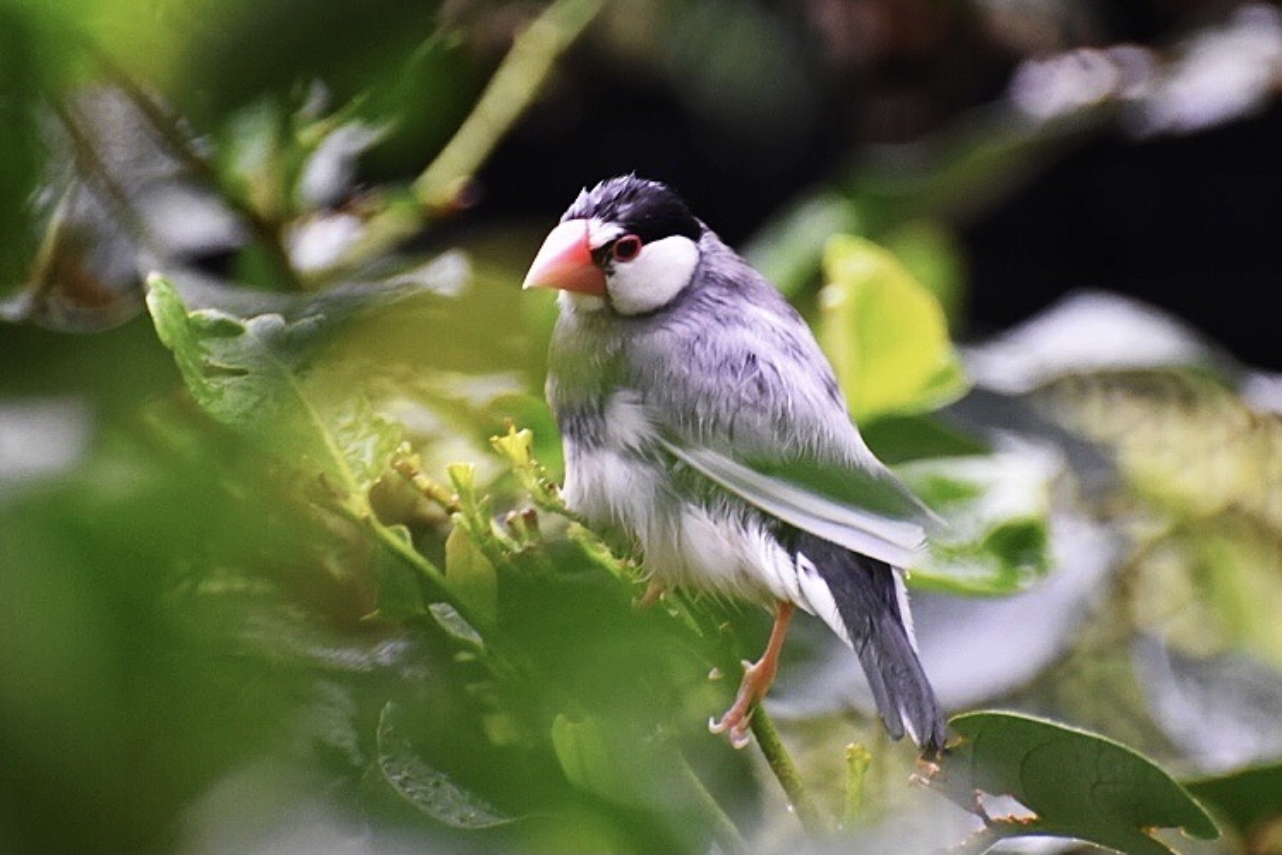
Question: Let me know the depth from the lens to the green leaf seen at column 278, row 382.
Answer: 42.4 centimetres, roughly.

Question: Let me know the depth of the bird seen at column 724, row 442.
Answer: 43.5 centimetres, roughly.

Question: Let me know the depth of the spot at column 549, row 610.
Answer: 41.0 centimetres, roughly.

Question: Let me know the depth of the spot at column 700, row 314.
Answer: 45.6 centimetres, roughly.

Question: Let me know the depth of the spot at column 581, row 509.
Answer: 44.4 centimetres, roughly.

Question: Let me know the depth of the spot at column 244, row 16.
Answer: 45.1 centimetres, roughly.

